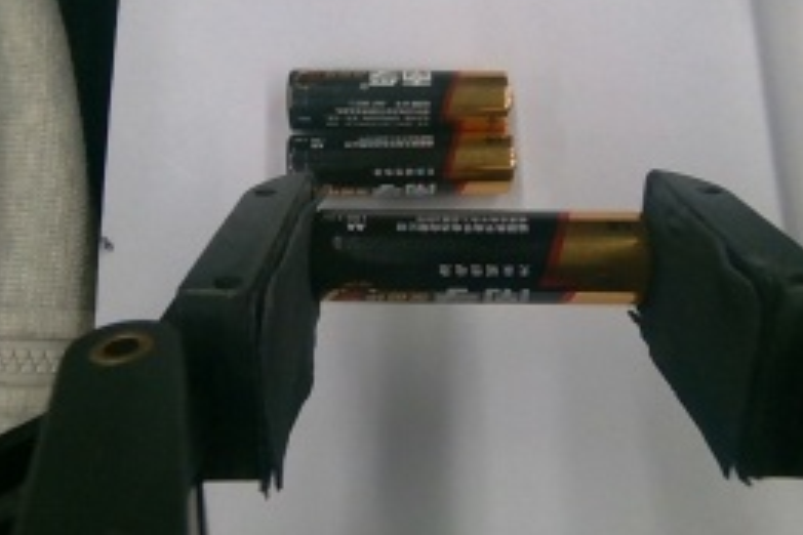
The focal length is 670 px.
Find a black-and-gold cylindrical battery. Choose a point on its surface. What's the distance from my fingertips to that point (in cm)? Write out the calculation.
Where the fingertips would meet: pixel (472, 229), depth ≈ 11.2 cm
Black-and-gold cylindrical battery: pixel (392, 256), depth ≈ 8.3 cm
Ahead = object depth − fingertip depth = 8.3 − 11.2 = -2.9 cm
Right of the fingertips ≈ -1.2 cm
Down from the fingertips ≈ 0.1 cm
Straight-line distance = √(ahead² + right² + down²) = √((-2.9)² + (-1.2)² + 0.1²) = 3.1 cm
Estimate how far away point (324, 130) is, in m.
0.147
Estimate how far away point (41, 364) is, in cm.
18.3
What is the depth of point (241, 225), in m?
0.079
